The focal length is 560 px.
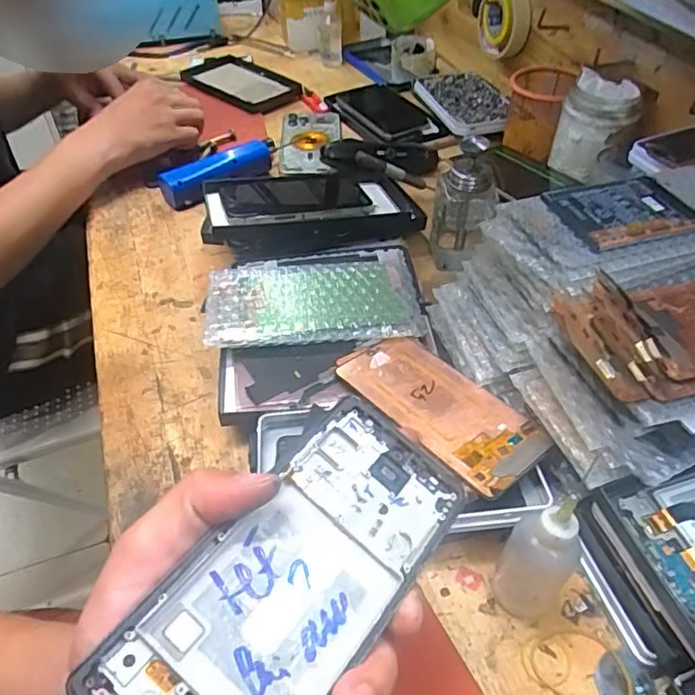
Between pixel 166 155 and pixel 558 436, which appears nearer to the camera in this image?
pixel 558 436

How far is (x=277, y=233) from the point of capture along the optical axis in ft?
1.676

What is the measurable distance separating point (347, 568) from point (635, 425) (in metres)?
0.179

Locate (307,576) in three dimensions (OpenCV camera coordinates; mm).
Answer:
(-16, 91, 223)

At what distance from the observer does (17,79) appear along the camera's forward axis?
2.342ft

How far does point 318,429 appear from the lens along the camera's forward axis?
258mm

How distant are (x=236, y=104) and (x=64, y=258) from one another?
30.7 cm

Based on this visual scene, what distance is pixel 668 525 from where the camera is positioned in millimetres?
309

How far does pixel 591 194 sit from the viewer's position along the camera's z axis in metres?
0.361

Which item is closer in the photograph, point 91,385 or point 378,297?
point 378,297

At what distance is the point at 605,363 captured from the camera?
0.881 feet

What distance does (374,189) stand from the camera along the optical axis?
583mm

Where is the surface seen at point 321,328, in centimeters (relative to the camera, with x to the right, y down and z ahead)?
(-2.0, -1.5, 44.0)

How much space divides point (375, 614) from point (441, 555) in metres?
0.153

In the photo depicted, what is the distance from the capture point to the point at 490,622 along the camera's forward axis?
33.6 cm

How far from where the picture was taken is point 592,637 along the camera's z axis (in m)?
0.329

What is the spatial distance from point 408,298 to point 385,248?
0.069 m

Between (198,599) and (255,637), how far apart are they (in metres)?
0.025

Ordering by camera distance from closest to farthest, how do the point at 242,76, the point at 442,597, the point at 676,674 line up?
the point at 676,674 → the point at 442,597 → the point at 242,76

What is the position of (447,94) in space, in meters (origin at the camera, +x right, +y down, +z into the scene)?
(0.131, -0.331, 0.733)

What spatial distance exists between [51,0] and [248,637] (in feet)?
3.078

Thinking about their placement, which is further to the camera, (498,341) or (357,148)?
(357,148)

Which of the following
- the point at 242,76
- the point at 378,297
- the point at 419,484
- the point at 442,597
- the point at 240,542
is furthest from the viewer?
the point at 242,76
